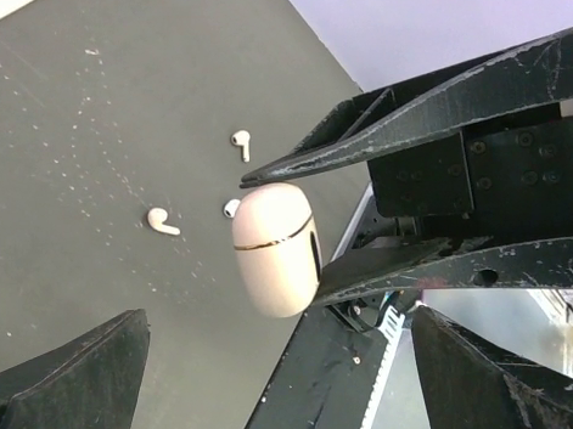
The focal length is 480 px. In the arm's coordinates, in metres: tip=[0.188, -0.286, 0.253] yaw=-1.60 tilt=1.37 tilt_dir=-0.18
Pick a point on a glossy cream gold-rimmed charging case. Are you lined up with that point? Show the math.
Glossy cream gold-rimmed charging case: at (275, 235)
Going straight down, the gripper lands at: (68, 407)
Error right in the picture ~ -0.009 m (measured parallel to the ground, though from here the point appears right of the landing spot)
Error up in the picture ~ 0.023 m
Picture right, in the arm's axes = (cos(yaw), sin(yaw)) = (cos(-1.60), sin(-1.60)) = (-0.029, -1.000)
Picture up, in the arm's axes = (-sin(yaw), cos(yaw)) = (1.000, -0.029)
Move = error right * picture right + error up * picture up = -0.009 * (-0.029, -1.000) + 0.023 * (1.000, -0.029) = (0.023, 0.008) m
Target = tip + move = (0.188, -0.286) + (0.023, 0.008) = (0.211, -0.278) m
Distance to move = sqrt(0.023**2 + 0.008**2) = 0.024 m
Lined up (within 0.02 m)? 0.024 >= 0.02, so no
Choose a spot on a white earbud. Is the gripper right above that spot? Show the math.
White earbud: at (156, 216)
Going straight down, the gripper lands at: (68, 407)
Error right in the picture ~ 0.039 m
Error up in the picture ~ 0.159 m
Picture right, in the arm's axes = (cos(yaw), sin(yaw)) = (cos(-1.60), sin(-1.60)) = (-0.029, -1.000)
Picture up, in the arm's axes = (-sin(yaw), cos(yaw)) = (1.000, -0.029)
Move = error right * picture right + error up * picture up = 0.039 * (-0.029, -1.000) + 0.159 * (1.000, -0.029) = (0.158, -0.044) m
Target = tip + move = (0.188, -0.286) + (0.158, -0.044) = (0.346, -0.330) m
Distance to move = sqrt(0.158**2 + (-0.044)**2) = 0.164 m
Lined up (within 0.02 m)? 0.164 >= 0.02, so no
